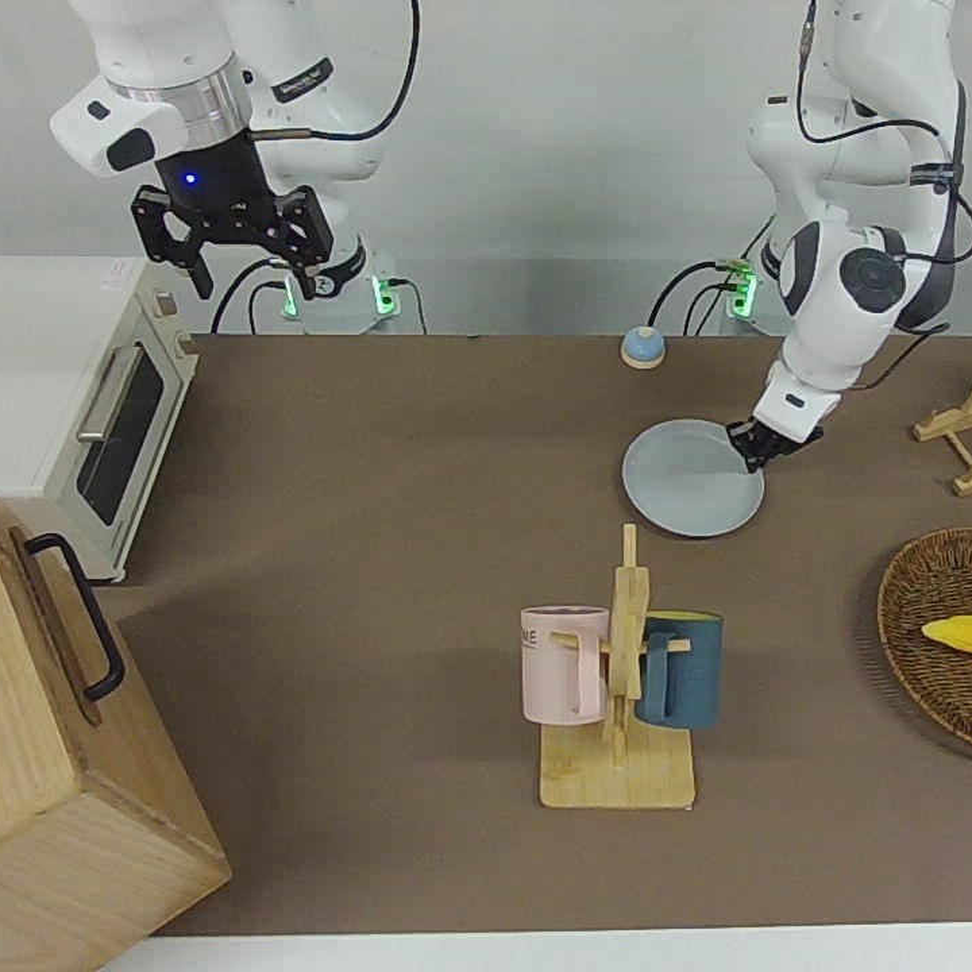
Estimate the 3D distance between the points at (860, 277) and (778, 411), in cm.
16.5
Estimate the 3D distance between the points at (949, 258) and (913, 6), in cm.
24.7
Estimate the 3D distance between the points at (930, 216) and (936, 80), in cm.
13.2
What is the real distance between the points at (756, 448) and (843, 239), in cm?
29.8
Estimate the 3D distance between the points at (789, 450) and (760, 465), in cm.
4.4
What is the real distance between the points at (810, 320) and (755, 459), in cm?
26.9
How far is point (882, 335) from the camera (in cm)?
82.5
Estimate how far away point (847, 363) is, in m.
0.854
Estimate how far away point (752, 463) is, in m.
1.090
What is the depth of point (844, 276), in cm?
80.3
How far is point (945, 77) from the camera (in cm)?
83.2
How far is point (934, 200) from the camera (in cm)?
87.6
